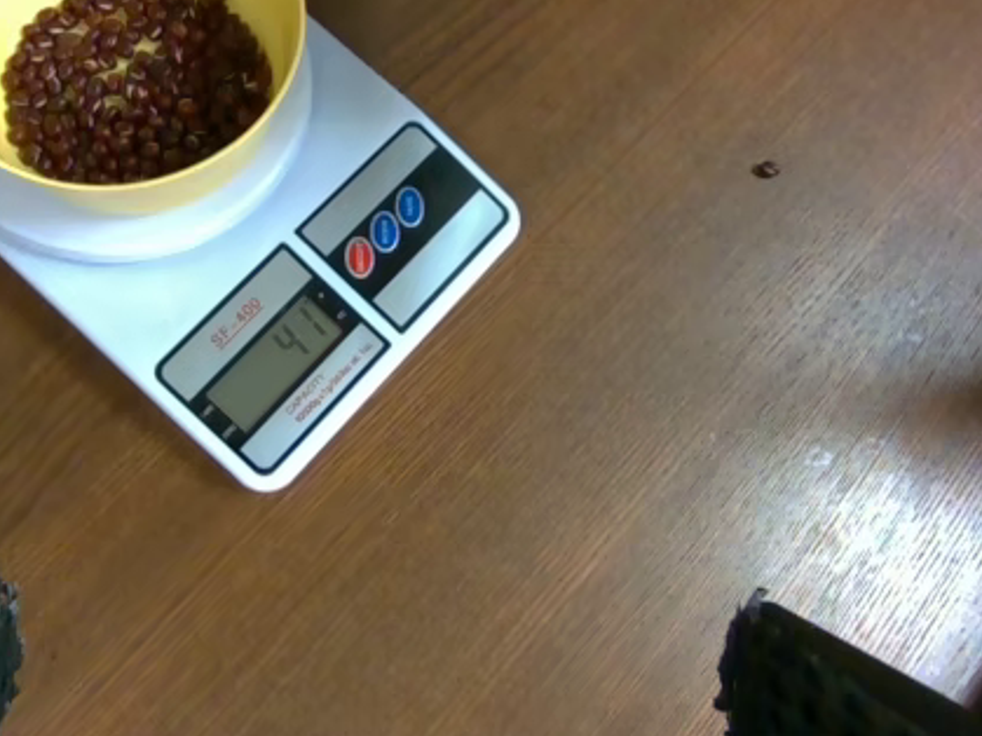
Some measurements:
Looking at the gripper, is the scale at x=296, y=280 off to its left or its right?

In this image, the scale sits on the gripper's left.

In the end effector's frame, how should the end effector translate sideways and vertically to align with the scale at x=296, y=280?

The alignment correction needed for the scale at x=296, y=280 in the gripper frame is 3.1 cm left and 2.4 cm down.

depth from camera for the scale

The distance from the camera to the scale comes out to 28.4 cm.

